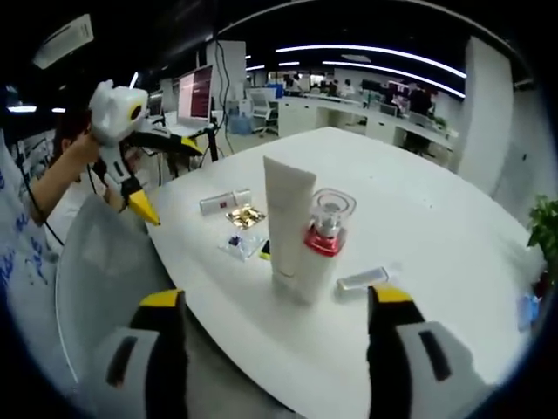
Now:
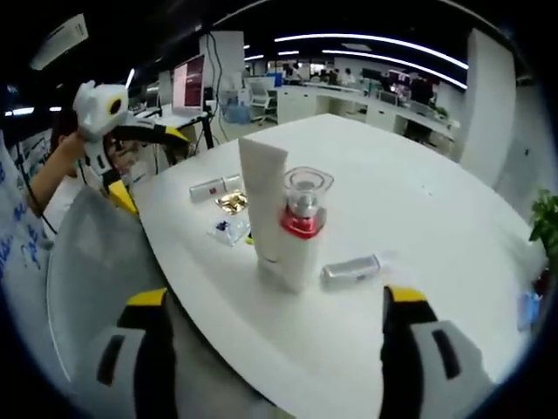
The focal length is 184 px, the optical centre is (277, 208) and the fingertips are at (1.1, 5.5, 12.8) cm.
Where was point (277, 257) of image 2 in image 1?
[294, 272]
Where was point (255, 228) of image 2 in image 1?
[275, 244]
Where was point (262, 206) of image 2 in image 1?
[285, 225]
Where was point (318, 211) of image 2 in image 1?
[340, 231]
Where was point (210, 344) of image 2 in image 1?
[222, 351]
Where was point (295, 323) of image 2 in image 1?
[308, 332]
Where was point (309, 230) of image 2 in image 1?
[332, 249]
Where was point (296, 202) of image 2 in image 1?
[320, 223]
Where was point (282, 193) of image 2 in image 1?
[309, 214]
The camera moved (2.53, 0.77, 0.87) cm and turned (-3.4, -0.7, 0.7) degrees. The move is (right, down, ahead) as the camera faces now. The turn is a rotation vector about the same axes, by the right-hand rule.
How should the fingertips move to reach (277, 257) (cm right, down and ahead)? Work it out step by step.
In image 1: (294, 272)
Lens distortion: small
Corrected for the turn = (294, 272) rotated by (3.4, 0.7, -0.7) degrees = (297, 260)
Parallax in x = 297 - 277 = 20 px
Pixels from centre = 297 - 277 = 20 px
Depth = (focal length × move right - pixels from centre × move ahead) / parallax = (184 × 2.53 - 20 × 0.87) / 20 = (465.52 - 17.4) / 20 = 448.12 / 20 = 22.4 cm
Right of the camera ≈ 0.1 cm
Down from the camera ≈ 6.2 cm
From the fingertips = (right, down, depth) - fingertips = (0.1, 6.2, 22.4) - (1.1, 5.5, 12.8) = (-1.0, 0.7, 9.6) cm
Is that point where the fingertips would close? no
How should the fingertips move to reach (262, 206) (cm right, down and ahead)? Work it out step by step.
In image 1: (285, 225)
Lens distortion: small
Corrected for the turn = (285, 225) rotated by (3.4, 0.7, -0.7) degrees = (287, 214)
Parallax in x = 287 - 262 = 25 px
Pixels from centre = 287 - 277 = 10 px
Depth = (focal length × move right - pixels from centre × move ahead) / parallax = (184 × 2.53 - 10 × 0.87) / 25 = (465.52 - 8.7) / 25 = 456.82 / 25 = 18.3 cm
Right of the camera = (x - centre x) × depth / focal length = (262 - 277) × 18.3 / 184 = -1.5 cm
Down from the camera = (y - centre y) × depth / focal length = (206 - 208) × 18.3 / 184 = -0.2 cm
From the fingertips = (right, down, depth) - fingertips = (-1.5, -0.2, 18.3) - (1.1, 5.5, 12.8) = (-2.6, -5.7, 5.5) cm
Is that point where the fingertips would close? no
